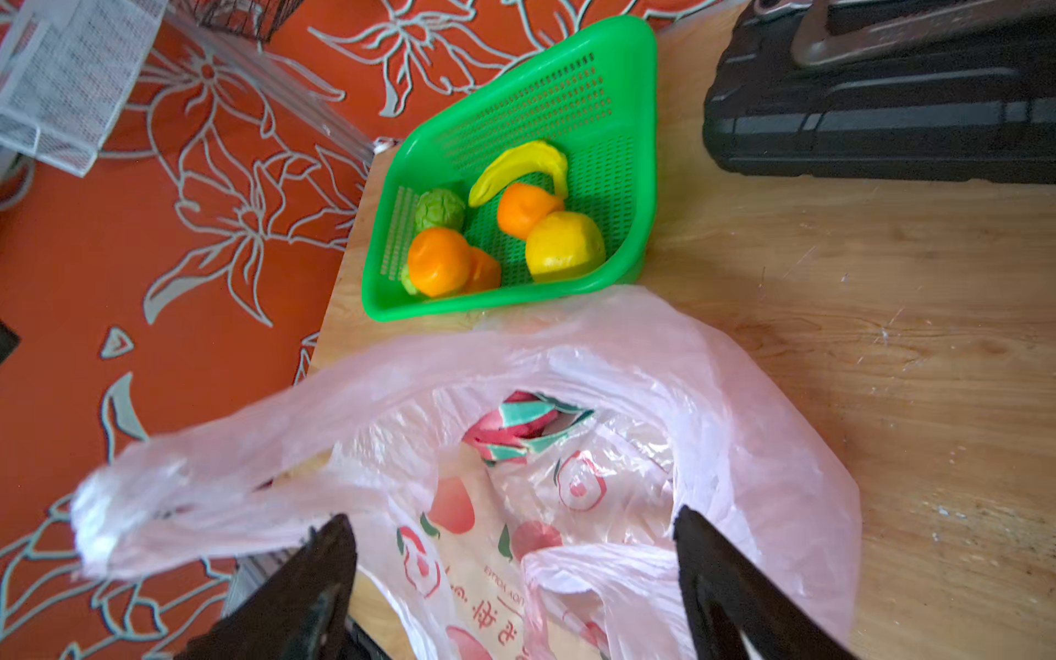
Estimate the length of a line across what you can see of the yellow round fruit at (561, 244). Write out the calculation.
True size ~ 7.3 cm
Edges: (525, 250), (603, 239)
Size in pixels = sqrt((603 - 525)**2 + (250 - 239)**2) = 79 px
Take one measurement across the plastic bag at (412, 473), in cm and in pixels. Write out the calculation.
True size ~ 33.0 cm
Edges: (94, 473), (847, 473)
Size in pixels = 847 - 94 = 753 px
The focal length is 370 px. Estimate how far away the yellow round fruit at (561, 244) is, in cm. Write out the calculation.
Distance = focal length * true size / size in pixels = 370 * 7.3 / 79 = 34.2 cm
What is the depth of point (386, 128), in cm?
76.3
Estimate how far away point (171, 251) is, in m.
0.587
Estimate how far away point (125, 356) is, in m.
0.550
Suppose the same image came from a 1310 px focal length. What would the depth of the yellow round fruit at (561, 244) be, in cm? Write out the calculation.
Distance = focal length * true size / size in pixels = 1310 * 7.3 / 79 = 121.1 cm
